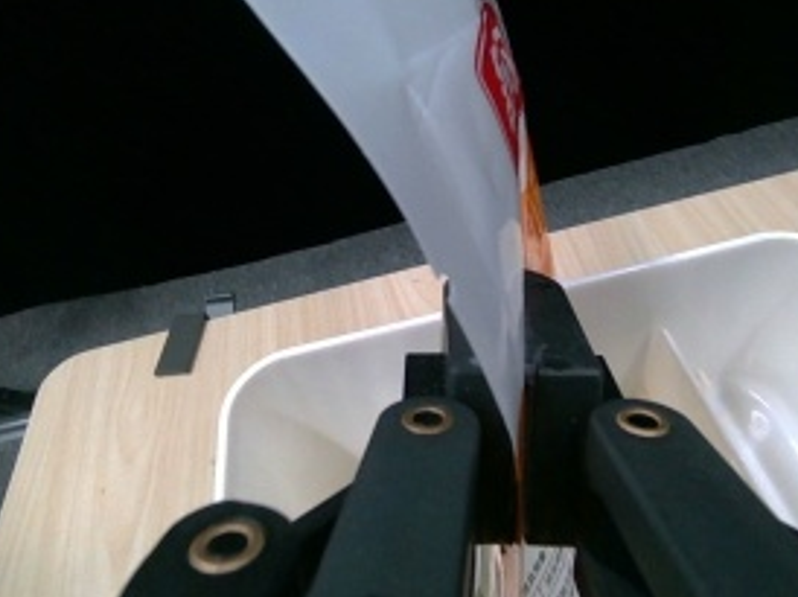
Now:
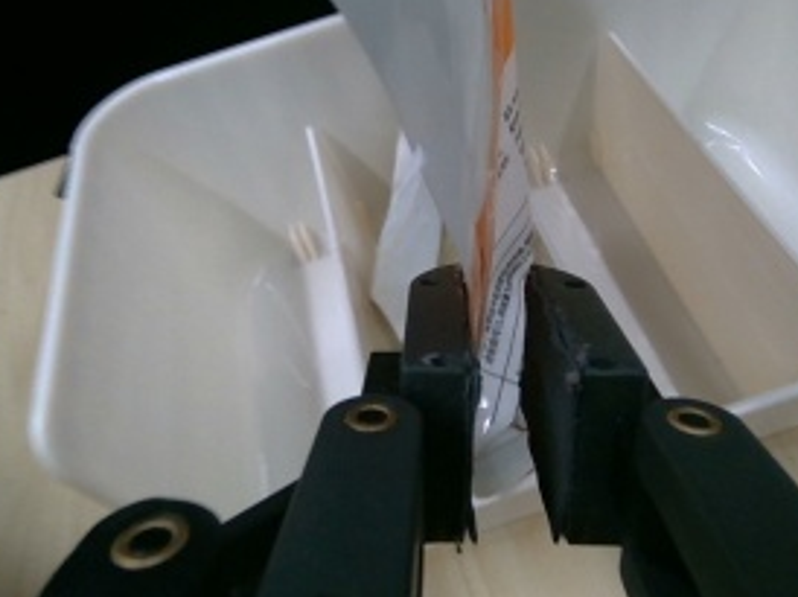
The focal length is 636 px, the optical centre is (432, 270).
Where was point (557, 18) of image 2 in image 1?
[619, 315]
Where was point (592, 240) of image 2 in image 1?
hidden
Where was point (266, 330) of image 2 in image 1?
hidden
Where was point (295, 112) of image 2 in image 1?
[394, 376]
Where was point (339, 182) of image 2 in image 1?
hidden
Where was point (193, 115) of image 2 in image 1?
[312, 378]
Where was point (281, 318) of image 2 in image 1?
hidden
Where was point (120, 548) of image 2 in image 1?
on the gripper
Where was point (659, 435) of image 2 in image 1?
on the gripper
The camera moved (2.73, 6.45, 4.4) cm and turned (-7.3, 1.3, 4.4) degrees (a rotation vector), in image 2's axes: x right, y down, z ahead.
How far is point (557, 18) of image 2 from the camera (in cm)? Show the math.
Match in image 1: (619, 315)
Lens distortion: small
With the camera's turn undone = (619, 315) rotated by (7.3, -1.3, -4.4) degrees = (603, 220)
Parallax in y = 220 - 18 = 202 px
Pixels from centre = 220 - 270 = -50 px
Depth = (focal length * move down - pixels from centre * move ahead) / parallax = (636 * 6.45 - (-50) * 4.4) / 202 = (4102.2 - (-220)) / 202 = 4322.2 / 202 = 21.4 cm
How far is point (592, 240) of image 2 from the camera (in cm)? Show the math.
Match in image 1: hidden, so can't triangulate
Depth ~ 24.1 cm
